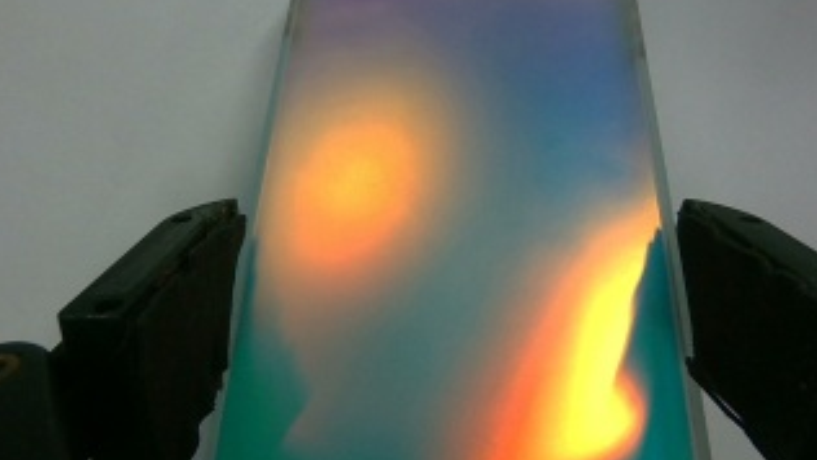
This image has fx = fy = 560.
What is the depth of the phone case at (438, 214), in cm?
8.8
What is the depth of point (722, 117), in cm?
15.8
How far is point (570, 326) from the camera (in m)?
0.080
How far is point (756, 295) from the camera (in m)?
0.074
